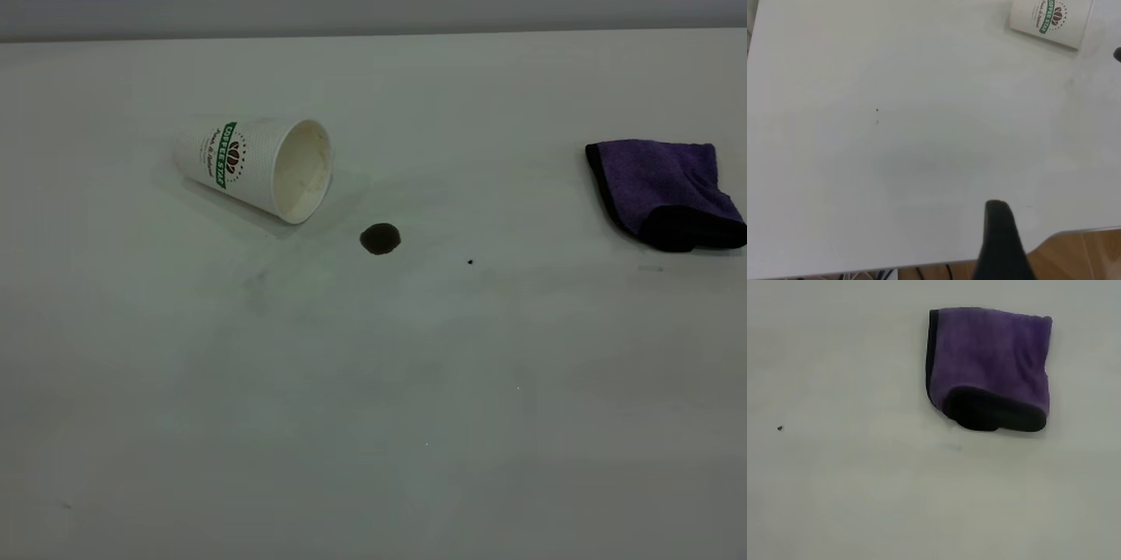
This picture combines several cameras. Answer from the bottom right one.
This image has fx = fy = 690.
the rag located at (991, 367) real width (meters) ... 0.102
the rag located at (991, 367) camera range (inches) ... 23.1
